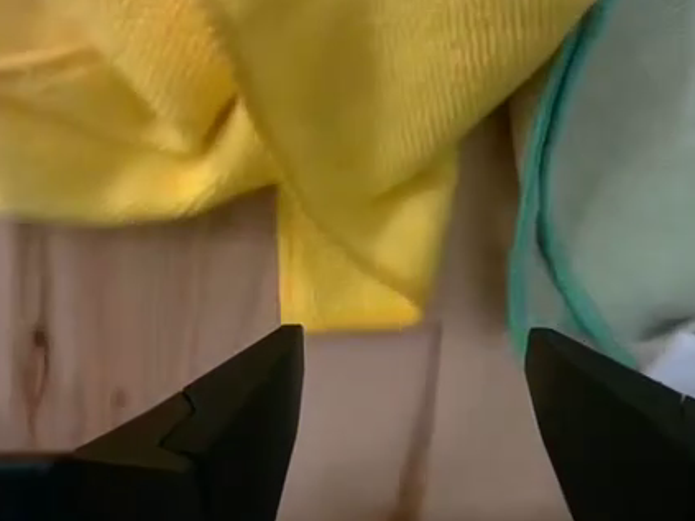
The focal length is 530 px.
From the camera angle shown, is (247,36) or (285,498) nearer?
(247,36)

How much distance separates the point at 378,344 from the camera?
0.18 m

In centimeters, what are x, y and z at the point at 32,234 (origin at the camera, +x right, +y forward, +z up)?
(-9.0, 15.6, 0.8)

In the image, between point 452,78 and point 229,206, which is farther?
point 229,206

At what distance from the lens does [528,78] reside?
145 mm

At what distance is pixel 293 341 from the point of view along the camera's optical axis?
3.83 inches

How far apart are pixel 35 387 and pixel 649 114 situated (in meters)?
0.20

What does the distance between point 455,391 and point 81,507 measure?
0.528ft

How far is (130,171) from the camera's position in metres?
0.15

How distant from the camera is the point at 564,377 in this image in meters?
0.09

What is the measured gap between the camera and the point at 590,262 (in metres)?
0.16

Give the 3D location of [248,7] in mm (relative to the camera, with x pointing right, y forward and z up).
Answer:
(-20, 112, 53)

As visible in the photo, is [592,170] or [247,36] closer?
[247,36]

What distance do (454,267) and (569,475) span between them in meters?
0.10

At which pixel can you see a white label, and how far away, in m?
[694, 364], 0.170 m

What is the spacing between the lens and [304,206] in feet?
0.47

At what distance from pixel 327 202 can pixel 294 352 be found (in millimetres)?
55

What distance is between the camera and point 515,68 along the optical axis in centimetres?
12.6
